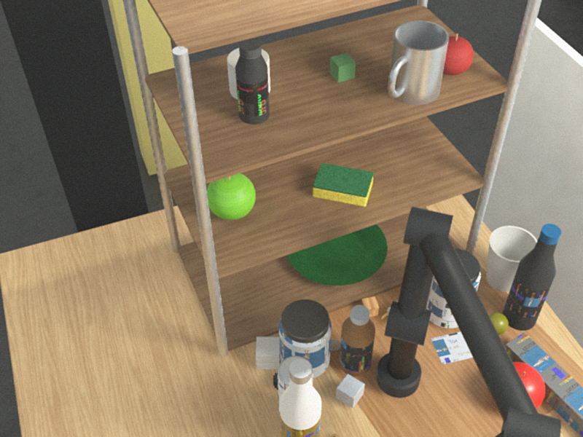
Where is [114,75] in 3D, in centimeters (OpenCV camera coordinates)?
(-51.5, -41.6, 209.5)

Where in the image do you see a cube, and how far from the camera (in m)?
(267, 352), 1.206 m

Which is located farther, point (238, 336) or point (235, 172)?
point (238, 336)

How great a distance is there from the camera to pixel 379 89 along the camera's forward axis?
108.6 centimetres

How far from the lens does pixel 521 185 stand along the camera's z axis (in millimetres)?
1697

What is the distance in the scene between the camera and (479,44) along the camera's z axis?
3.233 metres

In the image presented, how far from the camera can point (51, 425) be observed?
45.77 inches

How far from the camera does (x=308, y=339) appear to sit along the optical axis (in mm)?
1128

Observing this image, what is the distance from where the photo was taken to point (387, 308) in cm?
131.4

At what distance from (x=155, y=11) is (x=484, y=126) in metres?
2.185

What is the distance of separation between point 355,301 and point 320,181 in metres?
0.252

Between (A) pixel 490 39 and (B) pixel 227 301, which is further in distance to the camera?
(A) pixel 490 39

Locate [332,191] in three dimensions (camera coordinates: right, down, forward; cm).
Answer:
(6.8, -4.4, 119.5)

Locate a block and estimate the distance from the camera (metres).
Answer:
(350,390), 1.163 metres

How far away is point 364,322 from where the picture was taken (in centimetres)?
112.6

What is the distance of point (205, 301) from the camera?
4.333 feet

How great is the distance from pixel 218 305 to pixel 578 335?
0.928 meters

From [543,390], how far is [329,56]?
2.053ft

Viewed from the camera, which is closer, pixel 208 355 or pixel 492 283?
pixel 208 355
